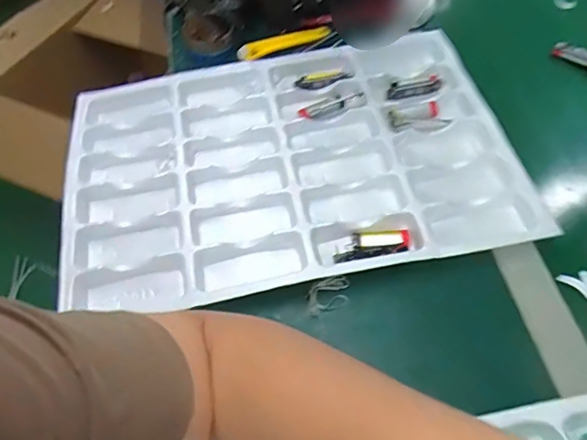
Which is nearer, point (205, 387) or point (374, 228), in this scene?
point (205, 387)

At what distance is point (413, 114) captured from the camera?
1.858 feet

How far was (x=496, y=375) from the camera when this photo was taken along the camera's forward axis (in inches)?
16.32

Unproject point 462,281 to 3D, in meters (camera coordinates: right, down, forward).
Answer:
(0.148, 0.054, 0.432)

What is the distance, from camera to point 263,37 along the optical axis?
0.665 m

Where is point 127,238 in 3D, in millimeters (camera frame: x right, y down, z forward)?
(-167, 18, 495)

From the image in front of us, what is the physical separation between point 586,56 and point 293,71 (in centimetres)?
37.3

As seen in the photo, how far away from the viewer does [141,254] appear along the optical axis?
486 millimetres

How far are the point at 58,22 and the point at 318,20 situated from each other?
1.021 metres

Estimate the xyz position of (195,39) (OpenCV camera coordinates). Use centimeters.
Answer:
(-13.2, -24.4, 66.4)

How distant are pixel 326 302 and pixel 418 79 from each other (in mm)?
312

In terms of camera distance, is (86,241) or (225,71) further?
(225,71)

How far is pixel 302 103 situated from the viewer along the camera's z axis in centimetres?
59.6

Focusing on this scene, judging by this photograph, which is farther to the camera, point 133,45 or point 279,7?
point 133,45

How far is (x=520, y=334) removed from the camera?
42.0 cm

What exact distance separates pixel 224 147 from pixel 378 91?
0.652 ft

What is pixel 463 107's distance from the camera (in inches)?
21.85

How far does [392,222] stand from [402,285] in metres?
0.070

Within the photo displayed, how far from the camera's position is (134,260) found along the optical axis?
482mm

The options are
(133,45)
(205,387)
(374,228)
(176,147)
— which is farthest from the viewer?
(133,45)

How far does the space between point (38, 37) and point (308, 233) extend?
4.068 ft

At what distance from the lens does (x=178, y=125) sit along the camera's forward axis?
0.581 m

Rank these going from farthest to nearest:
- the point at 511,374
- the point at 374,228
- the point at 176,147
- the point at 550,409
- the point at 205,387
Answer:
the point at 176,147 > the point at 374,228 > the point at 511,374 > the point at 550,409 > the point at 205,387
